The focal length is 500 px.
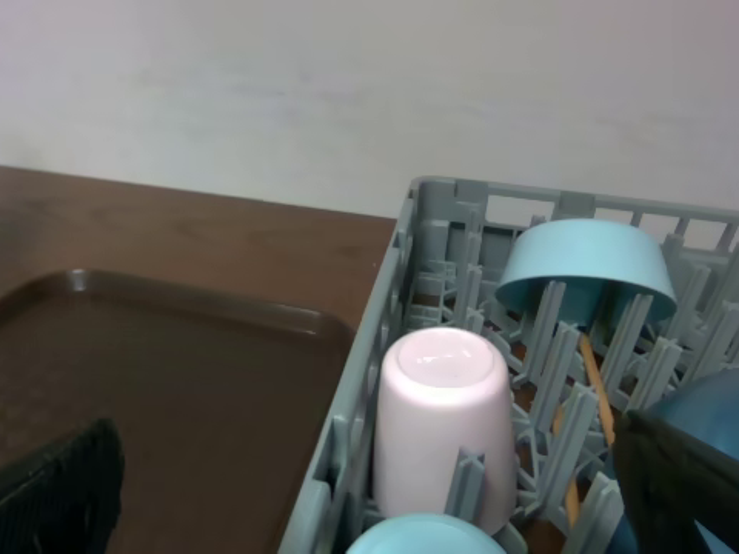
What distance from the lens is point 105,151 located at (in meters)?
0.665

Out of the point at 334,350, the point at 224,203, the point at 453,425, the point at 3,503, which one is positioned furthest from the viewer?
the point at 224,203

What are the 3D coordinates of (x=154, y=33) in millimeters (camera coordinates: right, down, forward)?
(-254, -289, 579)

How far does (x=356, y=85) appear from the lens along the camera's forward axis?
558 millimetres

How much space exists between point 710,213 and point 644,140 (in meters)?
0.141

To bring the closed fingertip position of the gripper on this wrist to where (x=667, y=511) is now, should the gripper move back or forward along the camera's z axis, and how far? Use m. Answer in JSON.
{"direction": "back", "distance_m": 0.018}

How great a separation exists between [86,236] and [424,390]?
0.472m

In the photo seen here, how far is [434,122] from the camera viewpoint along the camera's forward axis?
55.8 centimetres

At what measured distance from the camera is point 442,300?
1.429 feet

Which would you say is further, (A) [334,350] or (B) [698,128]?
(B) [698,128]

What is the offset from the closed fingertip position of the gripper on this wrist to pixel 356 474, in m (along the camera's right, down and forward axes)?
(-0.003, 0.050, 0.119)

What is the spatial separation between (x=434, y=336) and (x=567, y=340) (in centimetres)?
8.2

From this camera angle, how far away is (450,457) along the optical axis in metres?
0.211

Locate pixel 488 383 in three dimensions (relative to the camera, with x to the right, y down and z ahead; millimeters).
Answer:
(51, 46, 215)

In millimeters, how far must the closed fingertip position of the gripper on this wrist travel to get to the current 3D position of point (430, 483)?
138

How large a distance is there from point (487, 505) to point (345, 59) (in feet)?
1.573

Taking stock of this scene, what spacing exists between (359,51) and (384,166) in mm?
129

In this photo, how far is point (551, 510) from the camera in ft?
0.872

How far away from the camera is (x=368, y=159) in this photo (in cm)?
59.3

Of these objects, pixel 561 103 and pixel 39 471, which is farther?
pixel 561 103

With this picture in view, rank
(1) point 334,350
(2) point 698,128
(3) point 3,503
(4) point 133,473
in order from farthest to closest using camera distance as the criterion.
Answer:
(2) point 698,128 > (1) point 334,350 > (4) point 133,473 > (3) point 3,503

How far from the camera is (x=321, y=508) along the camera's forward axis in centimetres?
16.6

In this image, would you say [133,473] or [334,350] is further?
[334,350]

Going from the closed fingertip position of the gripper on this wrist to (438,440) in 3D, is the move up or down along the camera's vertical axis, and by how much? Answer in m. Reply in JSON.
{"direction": "down", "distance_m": 0.034}

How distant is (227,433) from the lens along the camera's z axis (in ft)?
1.027

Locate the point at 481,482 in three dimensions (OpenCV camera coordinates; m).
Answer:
(0.044, 0.081, 0.197)

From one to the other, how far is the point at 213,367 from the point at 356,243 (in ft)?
0.795
